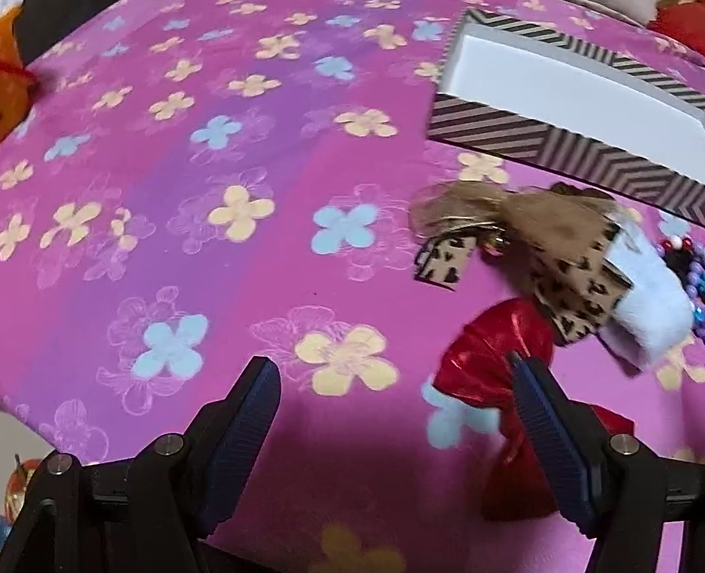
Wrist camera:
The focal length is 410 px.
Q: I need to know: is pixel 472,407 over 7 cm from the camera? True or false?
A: True
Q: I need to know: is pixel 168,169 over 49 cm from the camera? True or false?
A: False
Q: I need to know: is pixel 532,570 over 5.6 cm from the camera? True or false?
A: True
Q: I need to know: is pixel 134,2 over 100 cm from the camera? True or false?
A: False
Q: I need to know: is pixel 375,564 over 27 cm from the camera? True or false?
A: False
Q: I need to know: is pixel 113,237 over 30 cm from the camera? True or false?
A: False
